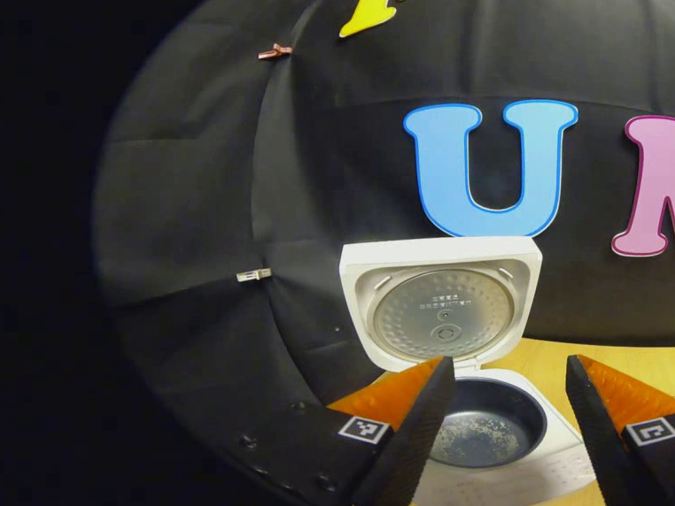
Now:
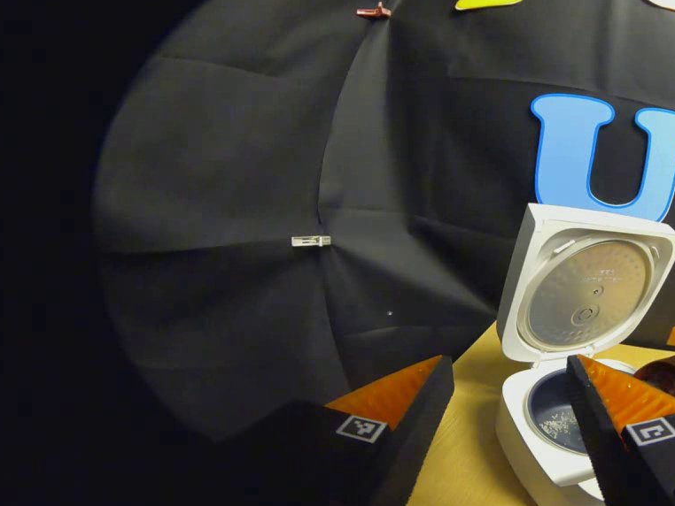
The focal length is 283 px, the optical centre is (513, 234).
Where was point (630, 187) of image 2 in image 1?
[511, 190]
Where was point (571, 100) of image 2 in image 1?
[438, 110]
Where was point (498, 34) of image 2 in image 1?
[373, 55]
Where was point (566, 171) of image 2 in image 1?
[446, 182]
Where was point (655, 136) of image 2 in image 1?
[528, 131]
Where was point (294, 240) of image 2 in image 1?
[239, 276]
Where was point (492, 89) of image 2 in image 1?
[372, 113]
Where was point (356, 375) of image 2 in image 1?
[321, 386]
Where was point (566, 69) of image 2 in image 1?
[433, 78]
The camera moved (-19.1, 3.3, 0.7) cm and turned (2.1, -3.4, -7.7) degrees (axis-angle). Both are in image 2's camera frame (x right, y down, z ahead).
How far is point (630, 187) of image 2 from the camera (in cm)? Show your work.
Same point in image 1: (511, 190)
Lens distortion: too large to triangulate
Estimated depth ~ 52.0 cm
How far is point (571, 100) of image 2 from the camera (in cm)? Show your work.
Same point in image 1: (438, 110)
Lens distortion: too large to triangulate
Estimated depth ~ 49.4 cm
